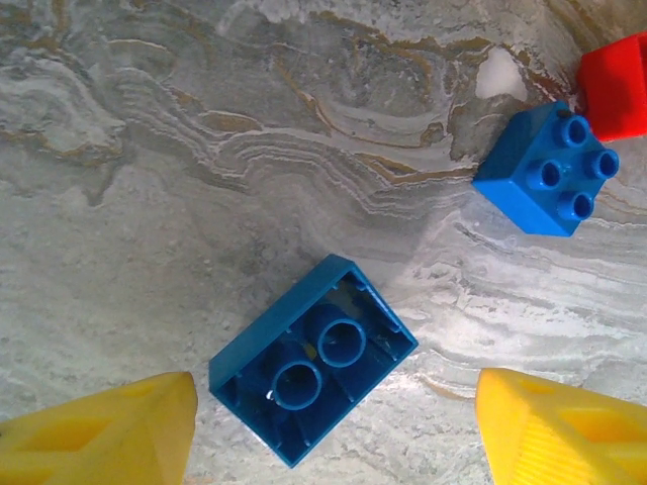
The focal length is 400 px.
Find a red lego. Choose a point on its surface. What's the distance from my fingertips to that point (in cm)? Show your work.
Where the fingertips would meet: pixel (334, 392), depth ~ 9.3 cm
Red lego: pixel (617, 86), depth ~ 13.2 cm
Ahead = object depth - fingertip depth = 13.2 - 9.3 = 3.9 cm
Right of the fingertips ~ 9.6 cm
Down from the fingertips ~ -8.8 cm
Total distance = sqrt(ahead**2 + right**2 + down**2) = sqrt(3.9**2 + 9.6**2 + (-8.8)**2) = 13.6 cm
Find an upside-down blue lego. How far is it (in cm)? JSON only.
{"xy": [312, 359], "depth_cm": 11.4}
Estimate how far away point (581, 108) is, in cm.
14.9
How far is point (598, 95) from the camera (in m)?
0.139
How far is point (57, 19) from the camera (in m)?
0.099
